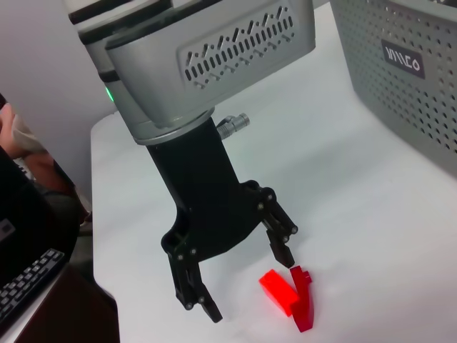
### Give me the depth of the block at pixel (275, 286).
Maybe 13 inches.

### Which lies at the greater depth: the keyboard at pixel (16, 293) or the grey-green storage bin at pixel (398, 43)?
The keyboard is the more distant one.

